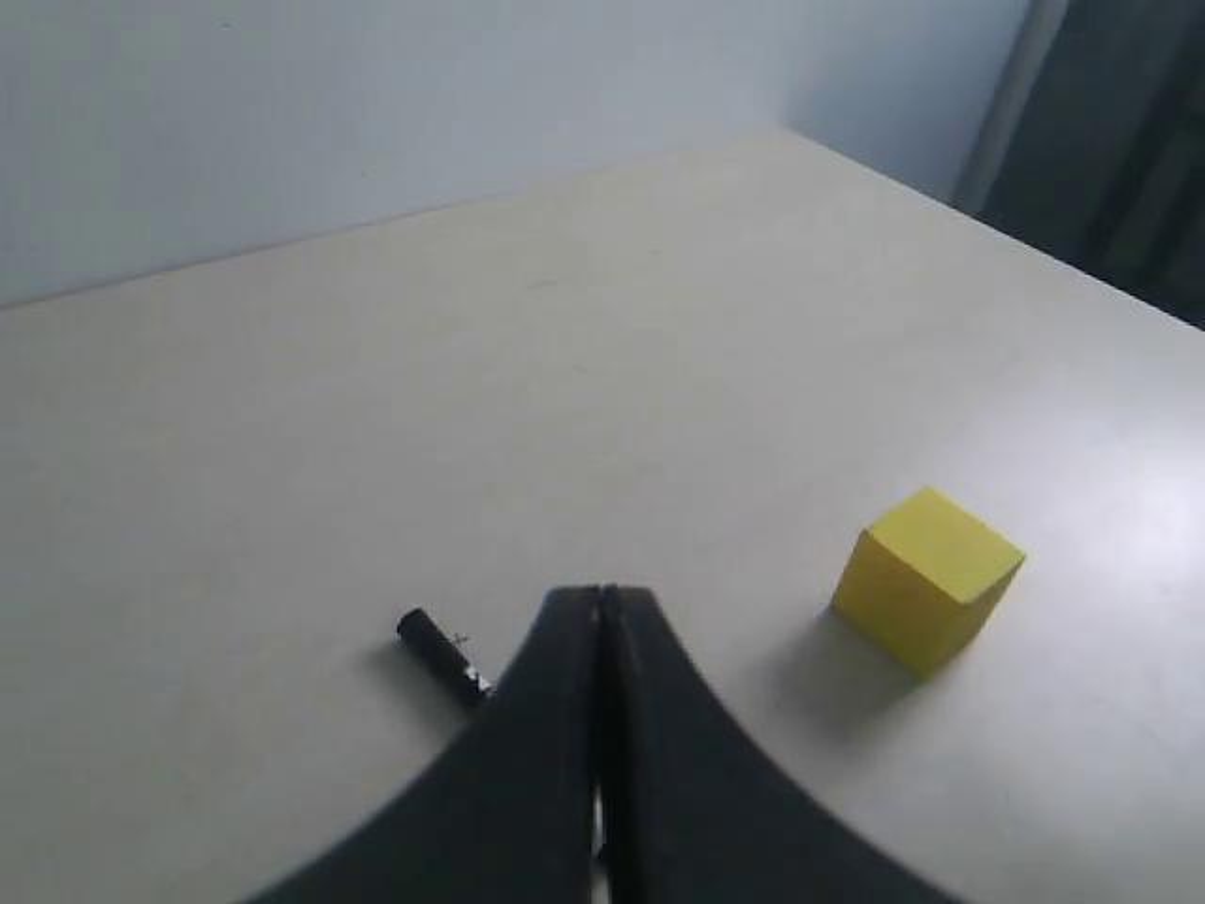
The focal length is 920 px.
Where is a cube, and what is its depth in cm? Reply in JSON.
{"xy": [927, 579], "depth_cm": 44.6}
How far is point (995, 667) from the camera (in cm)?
48.1
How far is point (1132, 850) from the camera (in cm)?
41.0
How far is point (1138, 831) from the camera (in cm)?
41.7
